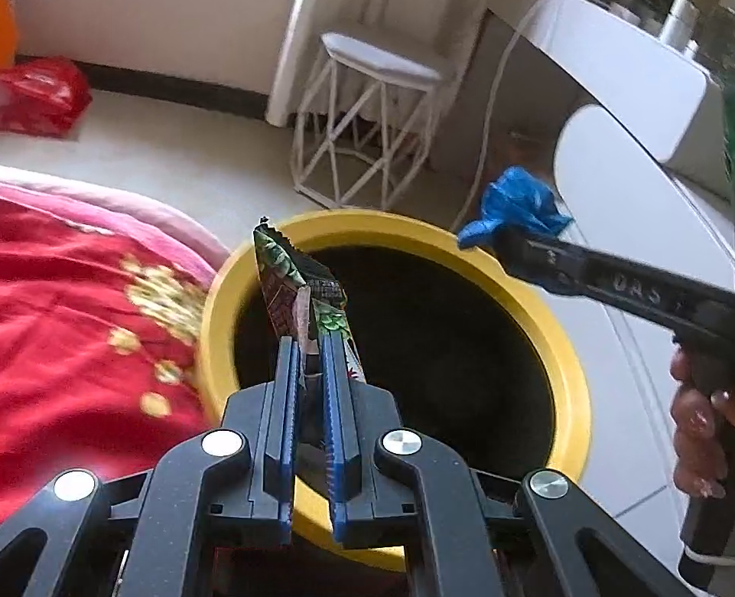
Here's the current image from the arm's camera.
The distance from the camera to the red blanket at (x=13, y=367) comes out to 20.5 cm.
The range from the camera to the spot at (x=490, y=81) is 130.7 cm.
The picture puts the spot at (x=549, y=264) at a depth of 21.1 cm.
From where the picture was taken, the spot at (x=21, y=370) is about 20.6 cm away.
Of the pair the spot at (x=164, y=362) and the spot at (x=241, y=155), the one farther out is the spot at (x=241, y=155).
The spot at (x=189, y=351) sits 27.8 cm from the camera.
The spot at (x=161, y=46) sits 124.5 cm from the camera.
